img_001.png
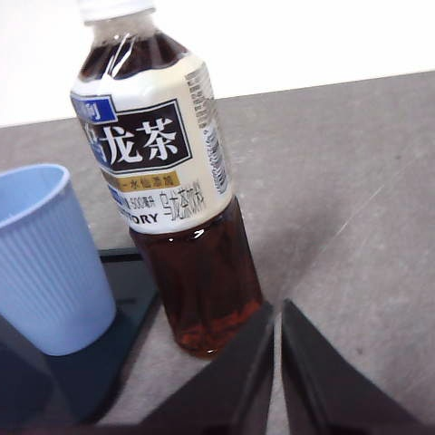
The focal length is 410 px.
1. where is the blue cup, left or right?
left
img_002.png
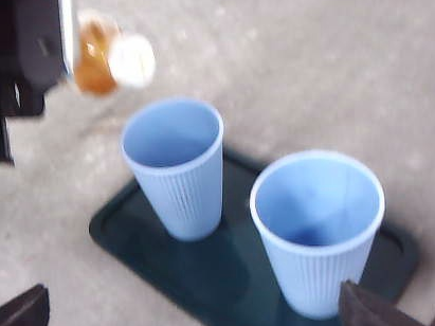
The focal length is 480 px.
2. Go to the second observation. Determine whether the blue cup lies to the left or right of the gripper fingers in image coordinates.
right
